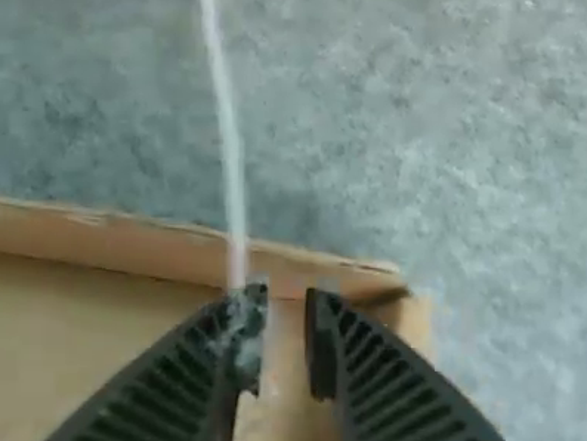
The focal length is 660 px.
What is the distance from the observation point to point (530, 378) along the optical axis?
0.550 ft

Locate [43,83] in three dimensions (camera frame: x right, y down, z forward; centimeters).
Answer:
(-6.8, -3.8, 18.6)

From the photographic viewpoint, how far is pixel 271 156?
0.181 m

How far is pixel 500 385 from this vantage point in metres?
0.167

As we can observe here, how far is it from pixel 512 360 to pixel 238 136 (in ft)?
0.303

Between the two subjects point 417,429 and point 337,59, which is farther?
point 337,59

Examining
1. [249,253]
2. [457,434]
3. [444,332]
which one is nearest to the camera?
[457,434]

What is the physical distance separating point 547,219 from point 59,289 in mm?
128

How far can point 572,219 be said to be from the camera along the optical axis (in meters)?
0.175

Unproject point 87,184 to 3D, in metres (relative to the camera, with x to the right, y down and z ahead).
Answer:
(-0.054, -0.010, 0.180)

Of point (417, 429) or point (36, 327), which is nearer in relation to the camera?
point (417, 429)

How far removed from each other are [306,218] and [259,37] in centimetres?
5.4

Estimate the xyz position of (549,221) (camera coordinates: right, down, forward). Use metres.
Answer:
(0.069, 0.000, 0.175)

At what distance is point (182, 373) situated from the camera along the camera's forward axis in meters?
0.102

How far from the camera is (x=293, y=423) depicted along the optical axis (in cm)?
16.5

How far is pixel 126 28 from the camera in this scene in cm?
18.8

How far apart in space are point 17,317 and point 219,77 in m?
0.081

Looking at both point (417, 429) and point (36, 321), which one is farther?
point (36, 321)

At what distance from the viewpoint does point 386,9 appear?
7.42 inches

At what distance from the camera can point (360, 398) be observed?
0.327ft

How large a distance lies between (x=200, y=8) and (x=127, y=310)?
0.282 feet

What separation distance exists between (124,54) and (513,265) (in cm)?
12.1

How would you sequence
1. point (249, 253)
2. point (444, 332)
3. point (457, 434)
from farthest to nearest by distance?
1. point (444, 332)
2. point (249, 253)
3. point (457, 434)
